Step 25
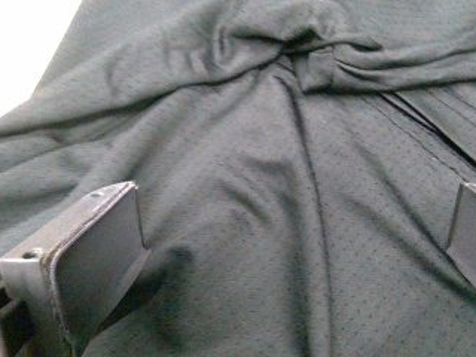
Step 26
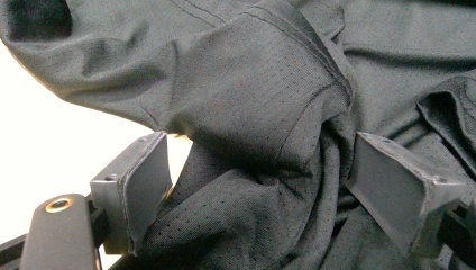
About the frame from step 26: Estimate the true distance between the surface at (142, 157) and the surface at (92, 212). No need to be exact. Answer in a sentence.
The distance is about 20 millimeters.
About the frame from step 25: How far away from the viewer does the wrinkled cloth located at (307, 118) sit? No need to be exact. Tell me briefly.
About 111 millimeters.
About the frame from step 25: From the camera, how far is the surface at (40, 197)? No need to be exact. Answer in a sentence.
That's 96 millimeters.
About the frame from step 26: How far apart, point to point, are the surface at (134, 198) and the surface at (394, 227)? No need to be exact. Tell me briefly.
approx 80 millimeters
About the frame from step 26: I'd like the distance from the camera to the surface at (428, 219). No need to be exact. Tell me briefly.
Approximately 66 millimeters.
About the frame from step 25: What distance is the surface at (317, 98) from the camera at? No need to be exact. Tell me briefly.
Roughly 114 millimeters.
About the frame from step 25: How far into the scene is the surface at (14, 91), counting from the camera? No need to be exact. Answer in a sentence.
It's 133 millimeters away.
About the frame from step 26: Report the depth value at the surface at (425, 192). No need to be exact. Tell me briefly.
65 millimeters from the camera.
